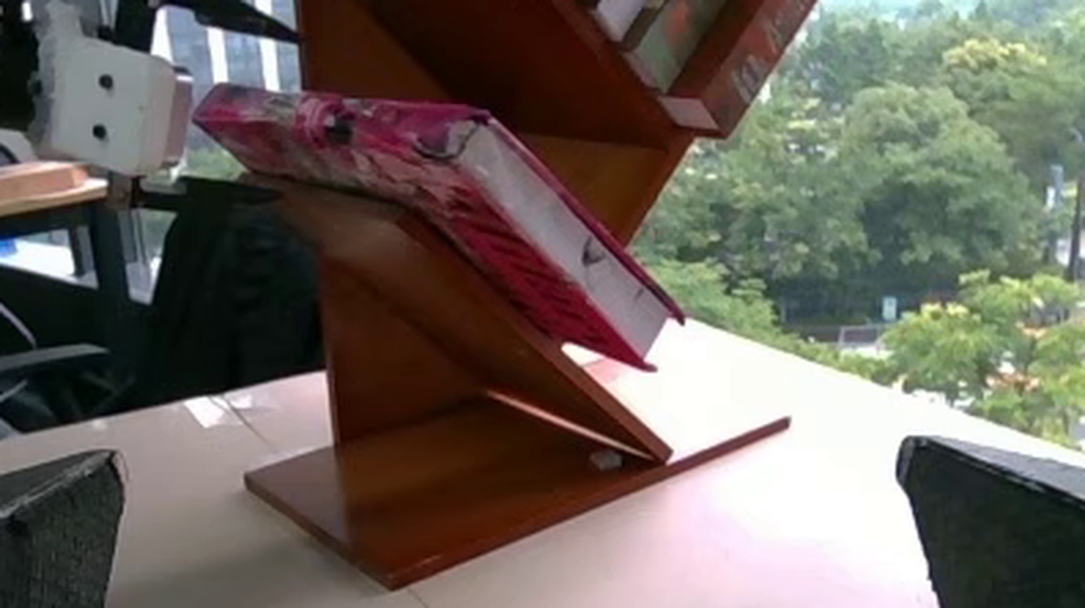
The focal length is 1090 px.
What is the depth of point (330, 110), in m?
0.426
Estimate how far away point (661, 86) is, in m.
0.551
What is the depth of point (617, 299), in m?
0.442
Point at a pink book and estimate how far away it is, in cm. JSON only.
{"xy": [439, 214], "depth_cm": 44.3}
